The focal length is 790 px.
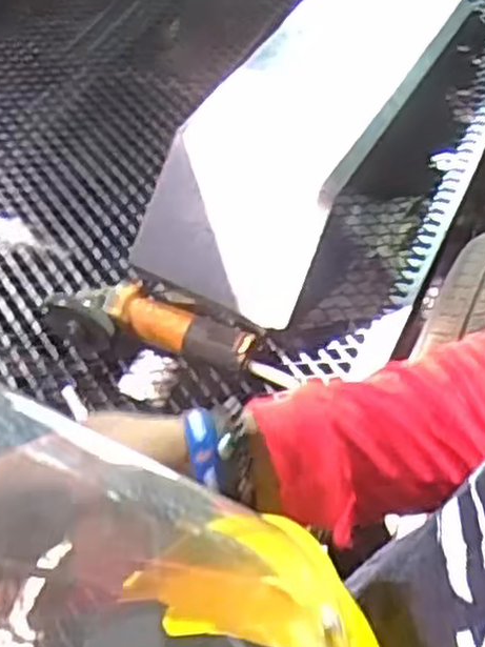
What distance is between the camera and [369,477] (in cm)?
43.3

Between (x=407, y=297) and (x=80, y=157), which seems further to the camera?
(x=80, y=157)

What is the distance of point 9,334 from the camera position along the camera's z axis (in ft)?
3.932

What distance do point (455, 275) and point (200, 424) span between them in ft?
2.458

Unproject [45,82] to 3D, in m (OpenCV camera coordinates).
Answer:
(-0.387, -0.474, 1.535)

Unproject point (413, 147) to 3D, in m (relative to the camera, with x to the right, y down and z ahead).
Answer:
(0.302, -0.309, 1.348)

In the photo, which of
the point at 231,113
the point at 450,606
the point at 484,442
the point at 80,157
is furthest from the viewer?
the point at 80,157

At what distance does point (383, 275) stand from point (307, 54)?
0.407m

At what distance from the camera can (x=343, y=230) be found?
1272mm

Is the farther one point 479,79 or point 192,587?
point 479,79

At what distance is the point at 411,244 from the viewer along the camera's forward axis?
4.017 ft

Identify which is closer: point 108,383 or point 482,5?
point 108,383

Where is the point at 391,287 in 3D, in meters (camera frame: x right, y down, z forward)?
(0.226, -0.054, 1.179)

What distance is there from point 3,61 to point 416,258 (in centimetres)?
94.2

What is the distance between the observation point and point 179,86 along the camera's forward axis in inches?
58.48

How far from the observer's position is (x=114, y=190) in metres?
1.365

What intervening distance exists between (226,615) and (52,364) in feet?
2.532

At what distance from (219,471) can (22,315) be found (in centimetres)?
88.4

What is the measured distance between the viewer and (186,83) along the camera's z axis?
1.493 meters

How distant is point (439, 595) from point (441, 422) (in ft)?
0.422

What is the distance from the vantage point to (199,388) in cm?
109.8

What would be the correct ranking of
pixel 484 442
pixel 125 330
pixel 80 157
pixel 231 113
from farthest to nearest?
pixel 80 157 > pixel 231 113 > pixel 125 330 > pixel 484 442

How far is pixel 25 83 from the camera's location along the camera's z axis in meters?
1.538
